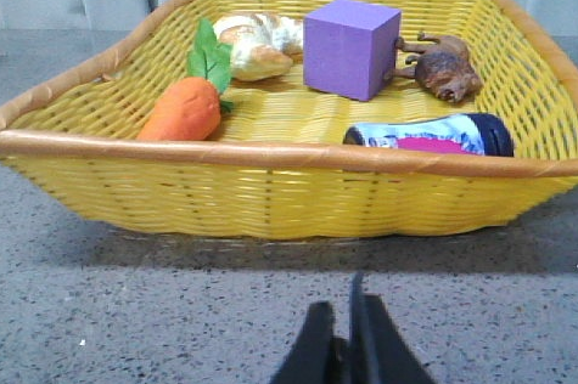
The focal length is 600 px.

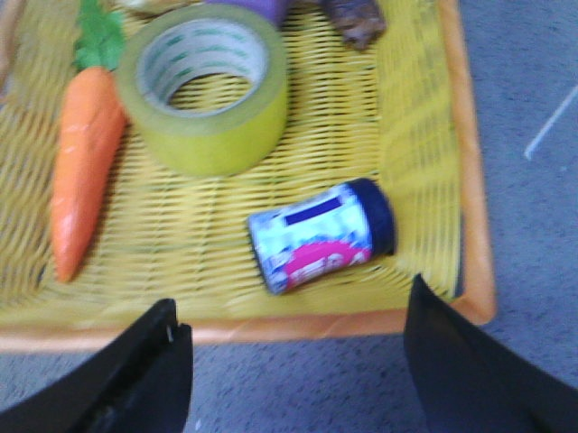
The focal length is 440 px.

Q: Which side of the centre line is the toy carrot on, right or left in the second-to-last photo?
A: Left.
